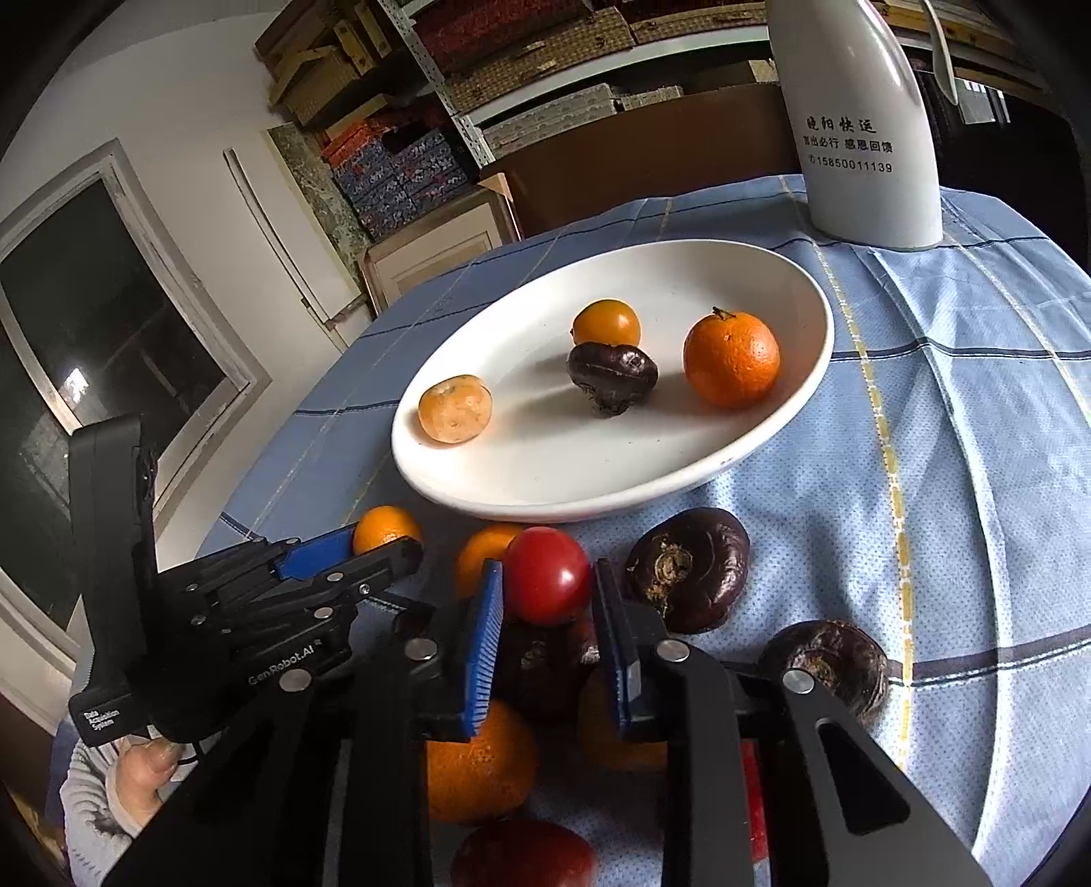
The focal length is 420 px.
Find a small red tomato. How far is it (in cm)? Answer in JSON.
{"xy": [547, 568], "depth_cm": 12.0}
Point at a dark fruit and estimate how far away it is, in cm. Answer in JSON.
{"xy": [687, 565], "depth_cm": 12.9}
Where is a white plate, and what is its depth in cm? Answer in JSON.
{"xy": [547, 460], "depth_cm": 20.9}
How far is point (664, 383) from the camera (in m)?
0.21
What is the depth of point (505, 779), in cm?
9.0
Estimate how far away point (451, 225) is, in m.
1.12
